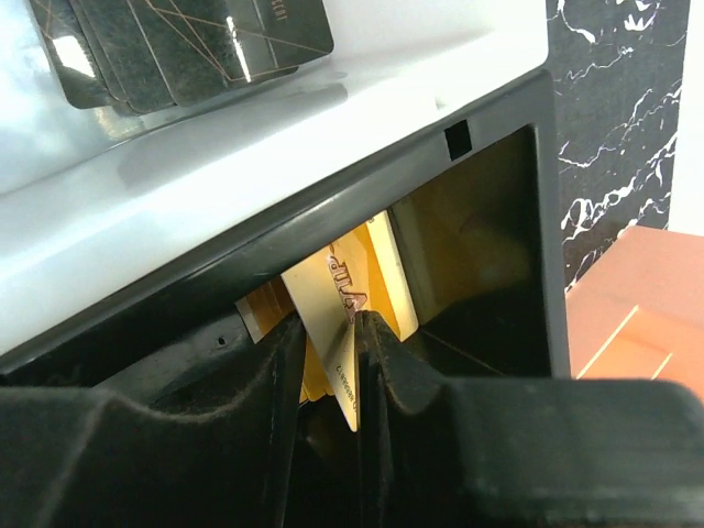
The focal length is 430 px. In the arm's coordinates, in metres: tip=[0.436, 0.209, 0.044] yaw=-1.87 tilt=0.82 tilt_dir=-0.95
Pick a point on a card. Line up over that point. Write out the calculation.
Card: pixel (353, 275)
Going straight down, the gripper lands at: (329, 316)
Offset right in the picture: about 0.011 m
Offset up in the picture: about 0.013 m
Picture right, in the arm's axes = (cos(yaw), sin(yaw)) = (cos(-1.87), sin(-1.87)) = (-0.295, -0.956)
Picture up, in the arm's axes = (-sin(yaw), cos(yaw)) = (0.956, -0.295)
Move = offset right * picture right + offset up * picture up = 0.011 * (-0.295, -0.956) + 0.013 * (0.956, -0.295) = (0.009, -0.014) m
New position = tip + move = (0.436, 0.209) + (0.009, -0.014) = (0.445, 0.195) m
Length of the move = sqrt(0.009^2 + (-0.014)^2) = 0.017 m
Lined up before moving (within 0.02 m)? 0.017 < 0.02, so yes
